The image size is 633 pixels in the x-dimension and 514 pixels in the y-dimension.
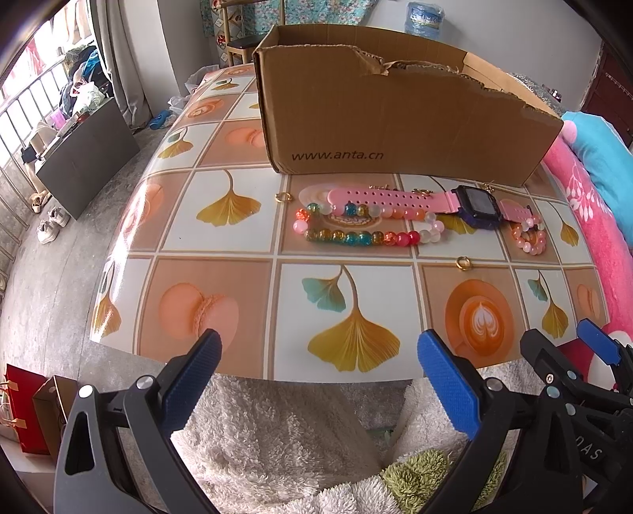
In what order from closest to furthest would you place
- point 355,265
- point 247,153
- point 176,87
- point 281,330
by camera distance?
point 281,330
point 355,265
point 247,153
point 176,87

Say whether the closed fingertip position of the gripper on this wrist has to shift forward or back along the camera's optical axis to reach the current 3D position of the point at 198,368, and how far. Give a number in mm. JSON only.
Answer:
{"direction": "back", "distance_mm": 45}

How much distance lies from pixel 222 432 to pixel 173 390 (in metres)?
0.135

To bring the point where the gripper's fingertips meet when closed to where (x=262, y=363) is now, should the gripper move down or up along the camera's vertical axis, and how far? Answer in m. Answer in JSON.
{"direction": "down", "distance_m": 0.021}

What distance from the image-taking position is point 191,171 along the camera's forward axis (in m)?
0.205

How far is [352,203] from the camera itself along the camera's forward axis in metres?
0.176

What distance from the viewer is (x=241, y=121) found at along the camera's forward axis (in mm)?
249

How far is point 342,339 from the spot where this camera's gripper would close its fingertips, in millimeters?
18

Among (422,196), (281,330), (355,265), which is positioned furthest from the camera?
(422,196)

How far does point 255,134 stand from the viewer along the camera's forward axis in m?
0.233

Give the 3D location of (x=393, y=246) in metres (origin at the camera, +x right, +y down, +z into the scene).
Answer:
(0.055, -0.015, 0.167)

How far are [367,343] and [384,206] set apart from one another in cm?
10.2

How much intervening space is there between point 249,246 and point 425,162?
168 mm

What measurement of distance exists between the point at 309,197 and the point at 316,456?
0.219 meters

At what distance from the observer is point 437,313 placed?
0.470 feet

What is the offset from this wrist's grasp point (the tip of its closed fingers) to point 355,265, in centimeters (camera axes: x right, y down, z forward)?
(2.6, -3.5, 2.9)

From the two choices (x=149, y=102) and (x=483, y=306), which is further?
(x=149, y=102)

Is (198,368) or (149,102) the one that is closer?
(198,368)

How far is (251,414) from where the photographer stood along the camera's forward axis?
16.9cm

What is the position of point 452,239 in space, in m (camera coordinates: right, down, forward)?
(0.108, -0.022, 0.171)

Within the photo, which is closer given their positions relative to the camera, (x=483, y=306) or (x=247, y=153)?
(x=483, y=306)

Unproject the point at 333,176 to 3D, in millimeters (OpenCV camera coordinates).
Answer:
(15, -77, 199)

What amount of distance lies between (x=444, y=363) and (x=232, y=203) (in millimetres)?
181

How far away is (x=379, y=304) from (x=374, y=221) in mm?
66

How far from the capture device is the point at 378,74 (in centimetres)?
11.5

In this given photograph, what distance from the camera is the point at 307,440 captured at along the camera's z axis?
0.172m

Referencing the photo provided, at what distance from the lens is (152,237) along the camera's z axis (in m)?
0.168
